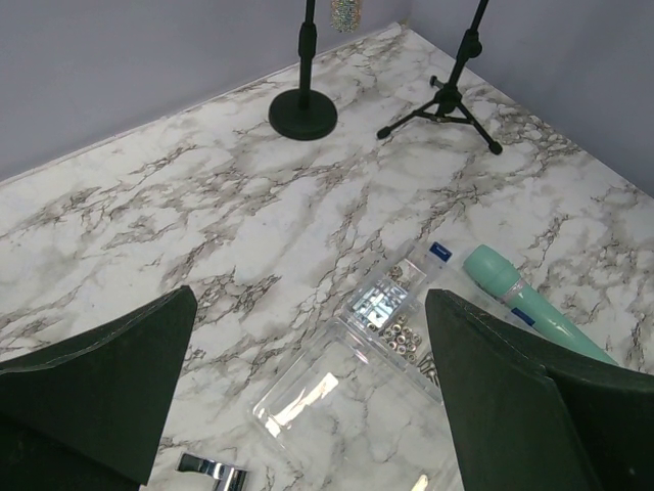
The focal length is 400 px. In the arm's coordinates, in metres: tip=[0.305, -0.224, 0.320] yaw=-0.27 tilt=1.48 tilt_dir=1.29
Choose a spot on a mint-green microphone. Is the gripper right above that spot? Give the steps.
Mint-green microphone: at (492, 271)
Going straight down, the gripper lands at: (292, 440)
Offset right in the image ≈ 0.230 m
Offset up in the image ≈ 0.182 m
Image right, in the arm's axes = (cos(yaw), sin(yaw)) = (cos(-0.27), sin(-0.27)) = (0.964, -0.267)
Image up, in the arm's axes = (-sin(yaw), cos(yaw)) = (0.267, 0.964)
Move = offset right * image right + offset up * image up = 0.230 * (0.964, -0.267) + 0.182 * (0.267, 0.964) = (0.270, 0.114) m
Goal = tip + move = (0.305, -0.224) + (0.270, 0.114) = (0.575, -0.110) m
Distance to move = sqrt(0.270^2 + 0.114^2) = 0.293 m
Lined up (within 0.02 m)? 0.293 >= 0.02, so no
